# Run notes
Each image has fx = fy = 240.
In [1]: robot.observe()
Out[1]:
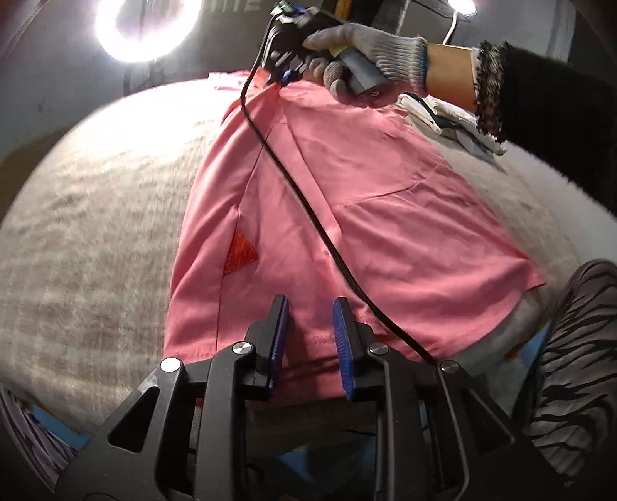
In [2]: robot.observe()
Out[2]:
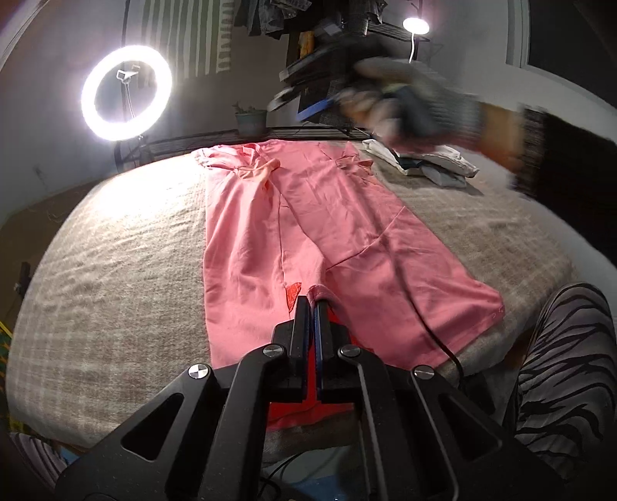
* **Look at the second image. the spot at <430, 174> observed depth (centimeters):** 48.5
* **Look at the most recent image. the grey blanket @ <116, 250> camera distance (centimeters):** 26.3
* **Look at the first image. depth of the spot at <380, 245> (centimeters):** 17.3
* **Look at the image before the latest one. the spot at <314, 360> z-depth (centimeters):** 12.2
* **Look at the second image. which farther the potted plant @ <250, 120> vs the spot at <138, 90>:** potted plant @ <250, 120>
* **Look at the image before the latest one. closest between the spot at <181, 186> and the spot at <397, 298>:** spot at <397, 298>
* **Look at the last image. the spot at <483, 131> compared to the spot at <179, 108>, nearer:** spot at <483, 131>
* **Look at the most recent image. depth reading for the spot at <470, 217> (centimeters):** 38.4
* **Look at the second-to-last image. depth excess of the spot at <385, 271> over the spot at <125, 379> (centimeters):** 7.1
